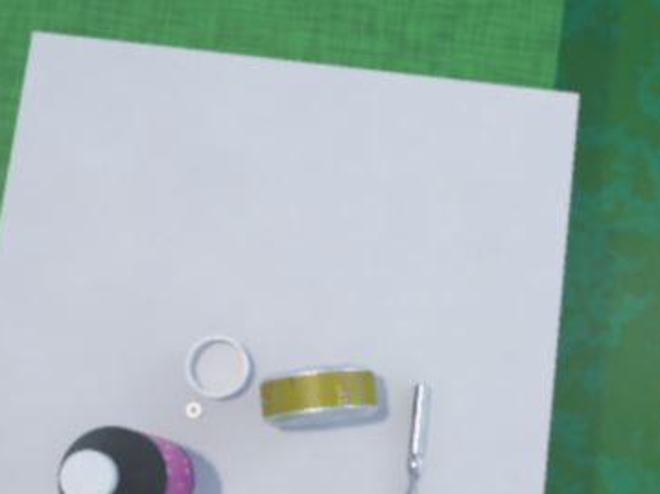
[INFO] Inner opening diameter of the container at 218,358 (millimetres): 42
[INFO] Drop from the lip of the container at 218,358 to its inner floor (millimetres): 20
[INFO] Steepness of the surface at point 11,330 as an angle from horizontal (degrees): 0
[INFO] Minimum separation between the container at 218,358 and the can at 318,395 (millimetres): 17
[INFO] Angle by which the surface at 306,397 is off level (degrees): 10
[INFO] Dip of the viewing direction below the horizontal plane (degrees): 77
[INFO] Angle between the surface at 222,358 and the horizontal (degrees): 0
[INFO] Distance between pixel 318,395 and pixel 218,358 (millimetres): 120
